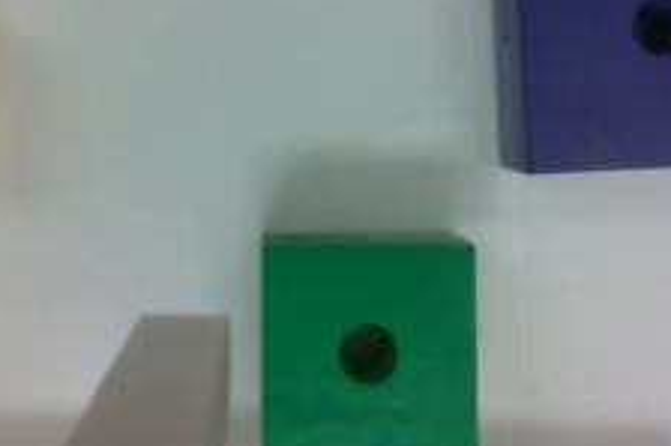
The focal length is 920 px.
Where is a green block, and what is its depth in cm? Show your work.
Location: (366, 312)
Edge pixels: (265, 345), (474, 345)
Span in the image = 474 − 265 = 209 px
Real span ≈ 5.6 cm
Distance = focal length × real span / span in the image = 920 × 5.6 / 209 = 24.7 cm
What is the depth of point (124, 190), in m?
0.276
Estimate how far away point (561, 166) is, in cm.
24.9
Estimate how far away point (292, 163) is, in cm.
27.6
